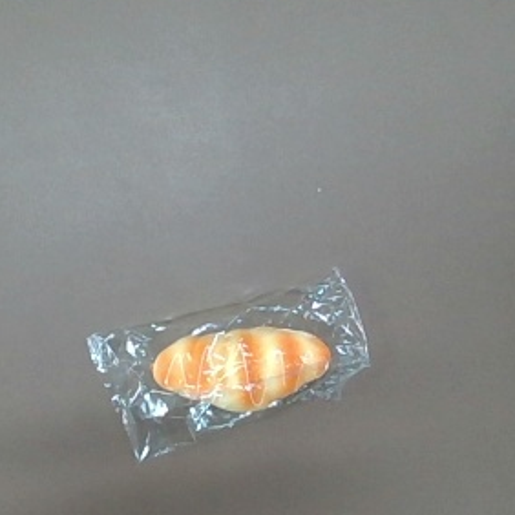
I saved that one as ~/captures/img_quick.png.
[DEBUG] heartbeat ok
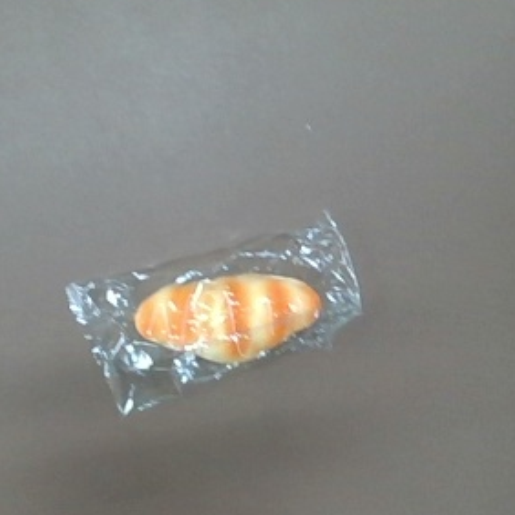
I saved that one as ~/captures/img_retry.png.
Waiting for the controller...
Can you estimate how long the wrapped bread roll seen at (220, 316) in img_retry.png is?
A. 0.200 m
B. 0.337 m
A
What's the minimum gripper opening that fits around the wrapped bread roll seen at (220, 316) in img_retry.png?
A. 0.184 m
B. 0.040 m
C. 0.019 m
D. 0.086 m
D
